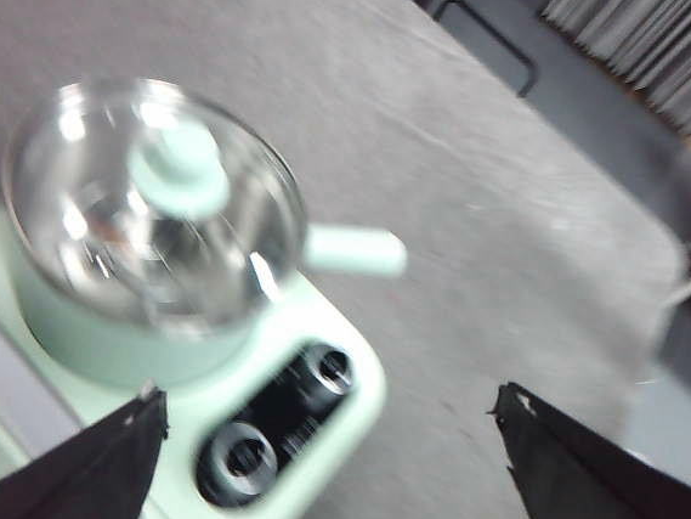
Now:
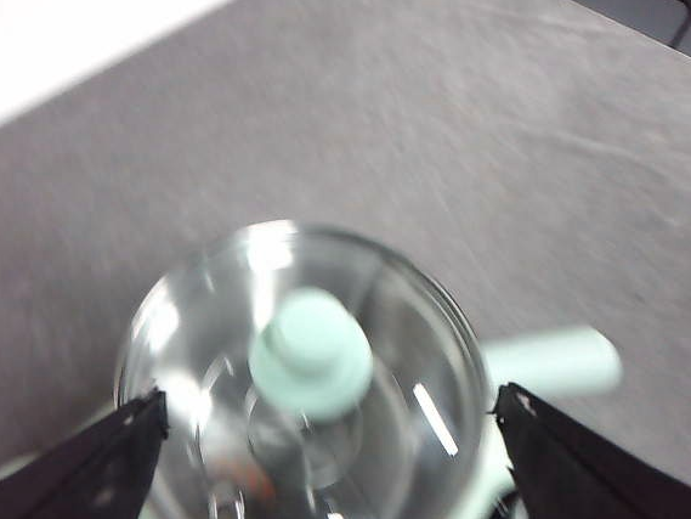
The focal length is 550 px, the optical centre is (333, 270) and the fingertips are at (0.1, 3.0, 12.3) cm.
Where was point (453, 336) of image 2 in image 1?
[291, 209]
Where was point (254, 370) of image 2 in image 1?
[134, 172]
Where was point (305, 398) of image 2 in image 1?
[170, 198]
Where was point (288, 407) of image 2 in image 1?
[152, 207]
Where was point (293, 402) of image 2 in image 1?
[158, 199]
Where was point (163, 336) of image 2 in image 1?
[72, 134]
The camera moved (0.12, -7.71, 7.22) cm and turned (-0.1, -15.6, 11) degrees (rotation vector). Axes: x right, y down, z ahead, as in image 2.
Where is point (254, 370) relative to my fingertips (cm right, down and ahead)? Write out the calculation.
In image 1: (134, 172)
Lens distortion: small
Without the rotation = (134, 172) rotated by (0.1, 15.6, -11) degrees = (277, 201)
Shift in y = 201 - 370 = -169 px
Pixels from centre = 201 - 270 = -69 px
Depth = (focal length · move down - pixels from centre · move ahead) / shift = (550 · (-7.71) - (-69) · 7.22) / (-169) = (-4240.5 - (-498.18)) / (-169) = -3742.32 / (-169) = 22.1 cm
Right of the camera = (x - centre x) · depth / focal length = (254 - 333) · 22.1 / 550 = -3.2 cm
Down from the camera = (y - centre y) · depth / focal length = (370 - 270) · 22.1 / 550 = 4.0 cm
Offset = (right, down, depth) - fingertips = (-3.2, 4.0, 22.1) - (0.1, 3.0, 12.3) = (-3.3, 1.0, 9.8) cm
Between the fingers? no
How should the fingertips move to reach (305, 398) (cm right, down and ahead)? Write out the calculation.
In image 1: (170, 198)
Lens distortion: small
Without the rotation = (170, 198) rotated by (0.1, 15.6, -11) degrees = (313, 217)
Shift in y = 217 - 398 = -181 px
Pixels from centre = 217 - 270 = -53 px
Depth = (focal length · move down - pixels from centre · move ahead) / shift = (550 · (-7.71) - (-53) · 7.22) / (-181) = (-4240.5 - (-382.66)) / (-181) = -3857.84 / (-181) = 21.3 cm
Right of the camera = (x - centre x) · depth / focal length = (305 - 333) · 21.3 / 550 = -1.1 cm
Down from the camera = (y - centre y) · depth / focal length = (398 - 270) · 21.3 / 550 = 5.0 cm
Offset = (right, down, depth) - fingertips = (-1.1, 5.0, 21.3) - (0.1, 3.0, 12.3) = (-1.2, 2.0, 9.0) cm
Between the fingers? no
